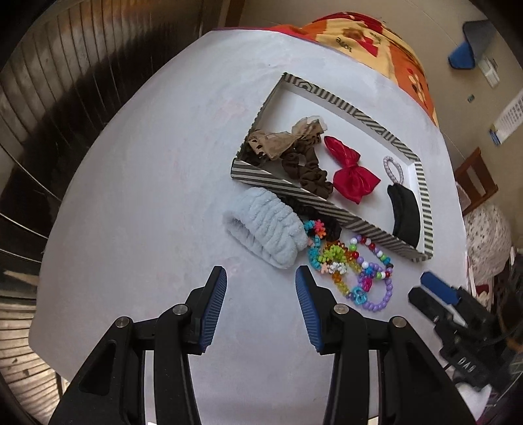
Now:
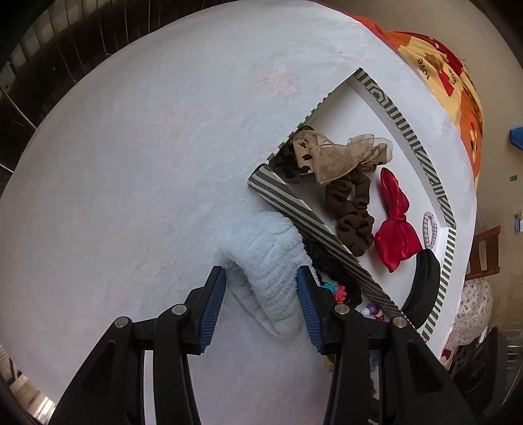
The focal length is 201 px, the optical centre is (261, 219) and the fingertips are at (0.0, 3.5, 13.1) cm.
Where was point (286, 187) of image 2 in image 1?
[255, 168]
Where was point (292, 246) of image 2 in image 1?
[267, 200]
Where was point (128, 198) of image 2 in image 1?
[159, 209]
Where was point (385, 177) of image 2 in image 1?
[328, 142]
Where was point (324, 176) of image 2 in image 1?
[274, 154]
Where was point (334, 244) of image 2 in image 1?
[303, 195]
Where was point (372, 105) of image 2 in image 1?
[305, 95]
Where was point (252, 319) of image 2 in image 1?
[262, 261]
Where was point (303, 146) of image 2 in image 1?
[255, 141]
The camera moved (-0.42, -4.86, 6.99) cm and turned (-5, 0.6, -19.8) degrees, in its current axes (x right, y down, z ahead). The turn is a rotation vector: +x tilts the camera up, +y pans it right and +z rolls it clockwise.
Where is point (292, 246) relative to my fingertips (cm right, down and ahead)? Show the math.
In image 1: (267, 200)
Lens distortion: small
Without the rotation = (267, 200) rotated by (5, -0.6, 19.8) degrees = (274, 185)
Shift in y = 185 − 246 = -61 px
Pixels from centre = 185 − 219 = -34 px
Depth = (focal length × move down − pixels from centre × move ahead) / shift = (201 × (-4.86) − (-34) × 6.99) / (-61) = (-976.86 − (-237.66)) / (-61) = -739.2 / (-61) = 12.1 cm
Right of the camera = (x − centre x) × depth / focal length = (292 − 261) × 12.1 / 201 = 1.9 cm
Down from the camera = (y − centre y) × depth / focal length = (246 − 219) × 12.1 / 201 = 1.6 cm
From the fingertips = (right, down, depth) − fingertips = (1.9, 1.6, 12.1) − (0.0, 3.5, 13.1) = (1.9, -1.9, -1.0) cm
Between the fingers? no
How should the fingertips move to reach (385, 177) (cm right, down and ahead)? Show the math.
In image 1: (328, 142)
Lens distortion: too large to triangulate
Depth by eye ≈ 18.5 cm
Right of the camera ≈ 13.4 cm
Down from the camera ≈ -4.5 cm
From the fingertips = (right, down, depth) − fingertips = (13.4, -4.5, 18.5) − (0.0, 3.5, 13.1) = (13.4, -8.0, 5.4) cm
Between the fingers? no
